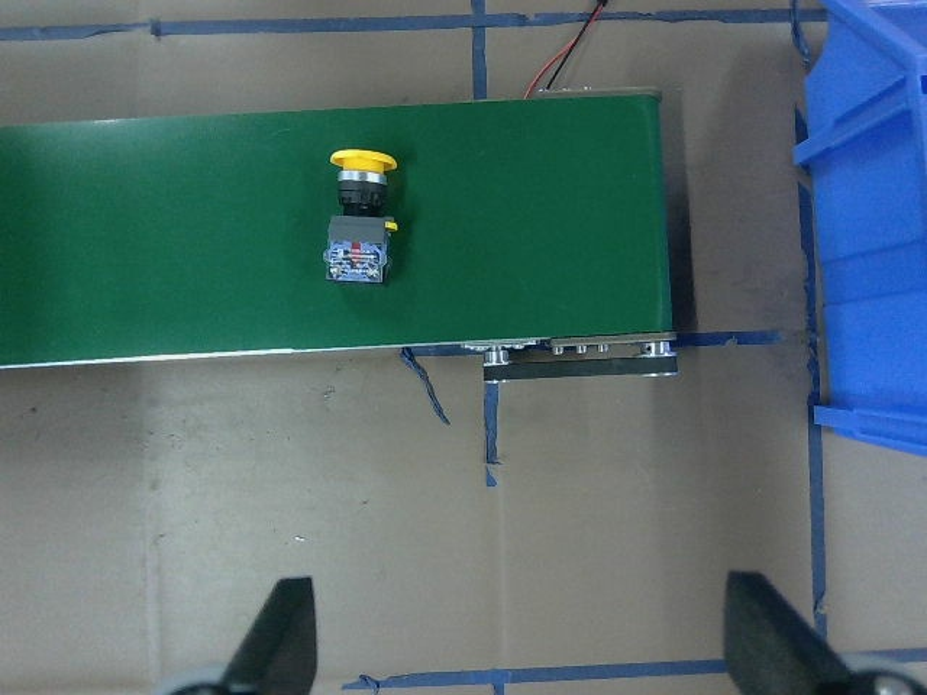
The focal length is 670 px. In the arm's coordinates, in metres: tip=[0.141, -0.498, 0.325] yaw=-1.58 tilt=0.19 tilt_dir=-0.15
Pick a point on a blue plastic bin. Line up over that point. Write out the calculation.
Blue plastic bin: at (863, 151)
Where the gripper would land: (473, 461)
Offset right in the picture ≈ 0.246 m
Offset up in the picture ≈ 0.196 m
Picture right, in the arm's axes = (cos(yaw), sin(yaw)) = (cos(-1.58), sin(-1.58)) = (-0.009, -1.000)
Picture up, in the arm's axes = (-sin(yaw), cos(yaw)) = (1.000, -0.009)
Move = offset right × picture right + offset up × picture up = 0.246 × (-0.009, -1.000) + 0.196 × (1.000, -0.009) = (0.194, -0.248) m
Target = tip + move = (0.141, -0.498) + (0.194, -0.248) = (0.335, -0.746) m
Length of the move = √(0.194² + (-0.248)²) = 0.315 m
Lined up already (within 0.02 m)? 0.315 ≥ 0.02, so no
